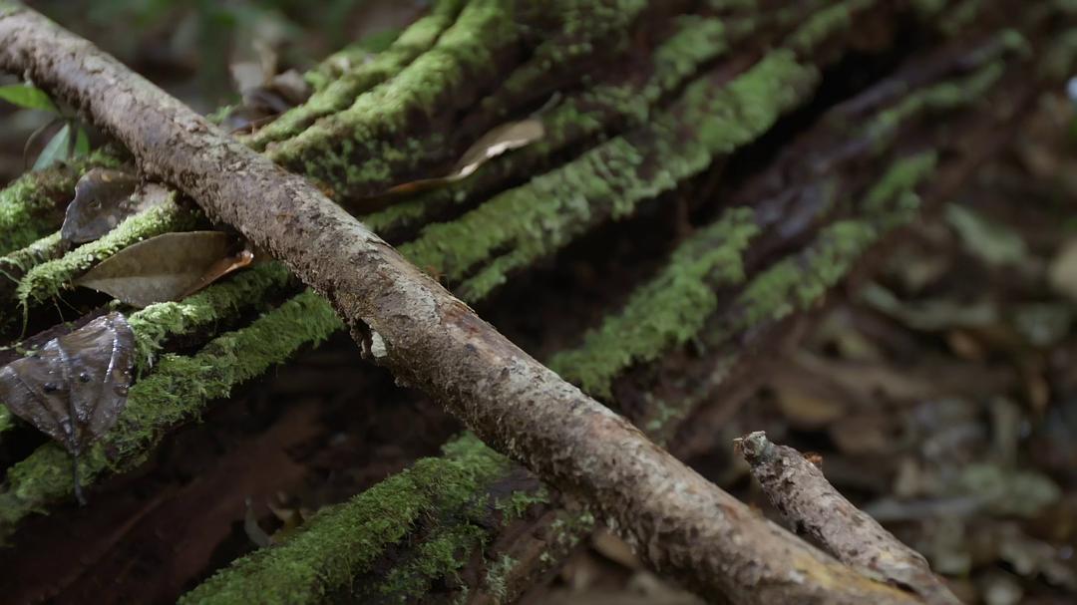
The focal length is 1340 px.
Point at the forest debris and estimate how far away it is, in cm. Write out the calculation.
Position in the image: (167, 266)
Endpoints: (75, 283), (249, 251)
Size in pixels = sqrt((249 - 75)**2 + (283 - 251)**2) = 177 px
Real size ~ 8.0 cm
Distance from the camera = focal length * real size / size in pixels = 1340 * 8.0 / 177 = 60.6 cm
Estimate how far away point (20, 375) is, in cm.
54.5
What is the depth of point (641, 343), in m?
0.686
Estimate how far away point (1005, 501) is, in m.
0.895
